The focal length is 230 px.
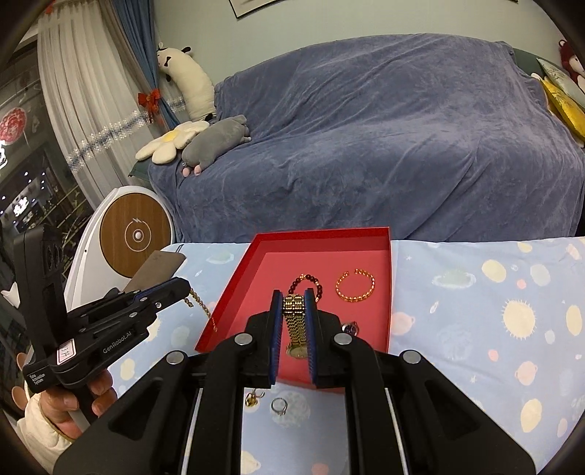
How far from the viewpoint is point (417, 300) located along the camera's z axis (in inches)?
10.45

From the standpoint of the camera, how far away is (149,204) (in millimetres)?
1028

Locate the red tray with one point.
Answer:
(386, 288)

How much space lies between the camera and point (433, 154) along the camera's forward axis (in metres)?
0.591

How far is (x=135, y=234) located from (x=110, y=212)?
0.180 meters

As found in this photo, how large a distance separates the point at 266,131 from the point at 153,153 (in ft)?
2.221

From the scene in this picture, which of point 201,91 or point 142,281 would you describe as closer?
point 142,281

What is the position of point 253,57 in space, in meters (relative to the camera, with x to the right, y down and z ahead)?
(-0.276, -1.260, 1.188)

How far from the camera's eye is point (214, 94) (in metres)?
1.393

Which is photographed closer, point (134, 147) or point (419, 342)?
point (419, 342)

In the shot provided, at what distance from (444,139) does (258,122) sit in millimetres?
1045

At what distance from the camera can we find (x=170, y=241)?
3.812ft

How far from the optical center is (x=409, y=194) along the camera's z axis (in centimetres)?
66.8

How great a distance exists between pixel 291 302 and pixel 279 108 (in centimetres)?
128.6

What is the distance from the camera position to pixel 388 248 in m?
0.325

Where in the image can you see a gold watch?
(295, 329)

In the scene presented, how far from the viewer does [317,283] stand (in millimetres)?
346

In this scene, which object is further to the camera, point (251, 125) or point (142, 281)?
point (251, 125)

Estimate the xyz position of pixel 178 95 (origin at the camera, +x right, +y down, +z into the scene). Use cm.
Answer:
(-98.6, -123.4, 148.3)
